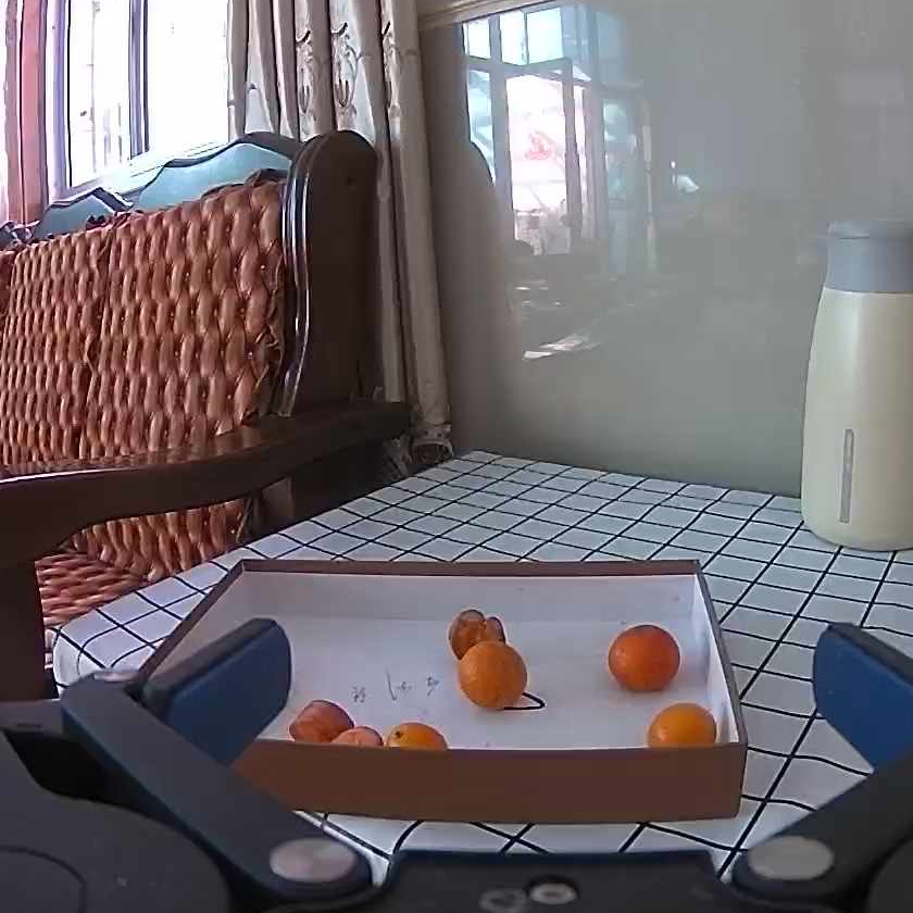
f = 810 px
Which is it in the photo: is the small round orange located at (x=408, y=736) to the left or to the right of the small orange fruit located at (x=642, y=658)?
left
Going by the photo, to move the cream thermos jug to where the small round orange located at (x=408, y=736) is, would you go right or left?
left
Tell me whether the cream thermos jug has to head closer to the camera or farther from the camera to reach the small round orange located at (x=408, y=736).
closer
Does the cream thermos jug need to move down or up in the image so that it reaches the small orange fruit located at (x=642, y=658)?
down
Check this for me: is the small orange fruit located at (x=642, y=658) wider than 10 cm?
no
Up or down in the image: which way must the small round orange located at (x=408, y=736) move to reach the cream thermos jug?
up
